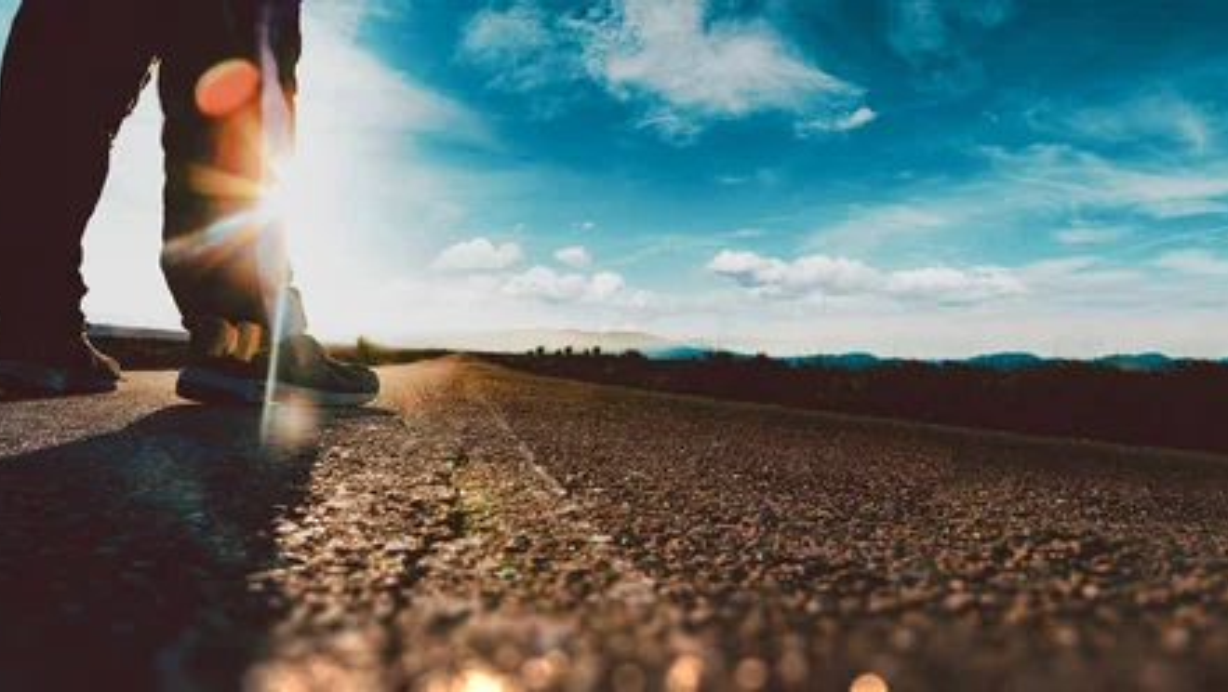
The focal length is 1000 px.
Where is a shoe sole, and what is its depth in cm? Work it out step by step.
Position in the image: (258, 392)
Endpoints: (177, 383), (372, 400)
Span in pixels = sqrt((372 - 177)**2 + (400 - 383)**2) = 196 px
Physical span ~ 28.4 cm
Distance = focal length * physical span / span in pixels = 1000 * 28.4 / 196 = 144.9 cm
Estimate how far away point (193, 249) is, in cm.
149.3
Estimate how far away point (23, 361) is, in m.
1.618
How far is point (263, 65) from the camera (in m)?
1.484
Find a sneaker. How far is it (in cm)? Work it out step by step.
Position in the image: (246, 369)
Endpoints: (188, 358), (378, 386)
Span in pixels = sqrt((378 - 188)**2 + (386 - 358)**2) = 192 px
Physical span ~ 28.1 cm
Distance = focal length * physical span / span in pixels = 1000 * 28.1 / 192 = 146.4 cm
